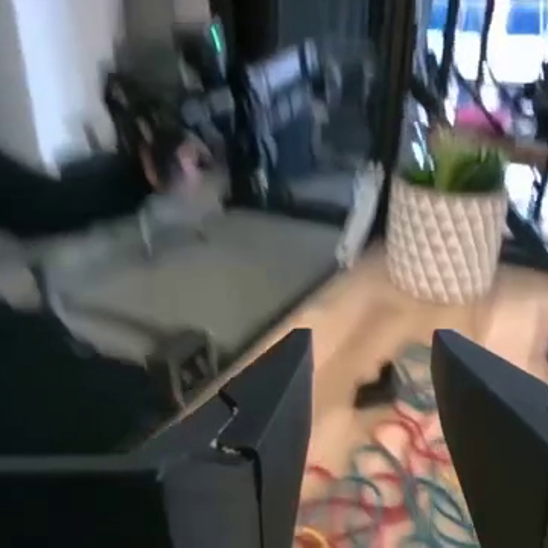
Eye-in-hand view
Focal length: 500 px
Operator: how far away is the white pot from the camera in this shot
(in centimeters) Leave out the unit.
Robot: 52
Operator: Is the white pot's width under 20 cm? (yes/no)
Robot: yes
